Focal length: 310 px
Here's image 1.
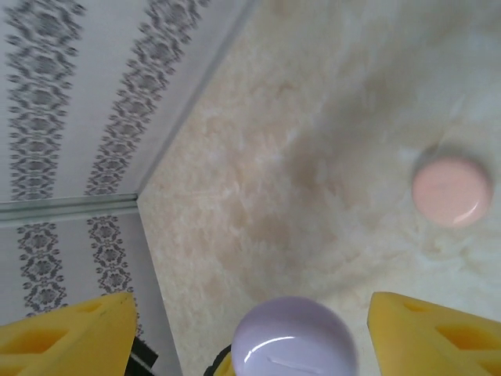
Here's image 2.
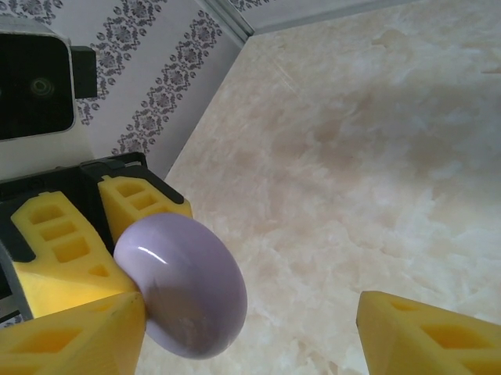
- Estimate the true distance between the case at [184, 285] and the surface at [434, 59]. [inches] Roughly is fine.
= 15
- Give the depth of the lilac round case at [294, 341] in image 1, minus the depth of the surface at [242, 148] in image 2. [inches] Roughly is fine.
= -16
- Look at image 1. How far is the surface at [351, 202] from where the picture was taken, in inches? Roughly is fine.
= 11
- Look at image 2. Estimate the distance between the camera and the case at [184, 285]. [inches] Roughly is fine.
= 3
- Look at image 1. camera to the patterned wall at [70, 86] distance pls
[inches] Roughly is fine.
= 17
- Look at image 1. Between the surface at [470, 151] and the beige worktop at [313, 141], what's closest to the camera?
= surface at [470, 151]
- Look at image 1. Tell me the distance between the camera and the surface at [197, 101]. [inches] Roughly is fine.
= 19
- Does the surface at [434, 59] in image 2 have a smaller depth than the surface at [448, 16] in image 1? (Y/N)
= N
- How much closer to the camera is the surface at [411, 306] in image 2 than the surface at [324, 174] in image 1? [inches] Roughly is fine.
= 9
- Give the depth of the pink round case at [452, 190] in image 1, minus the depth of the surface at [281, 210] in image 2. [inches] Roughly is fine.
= -7
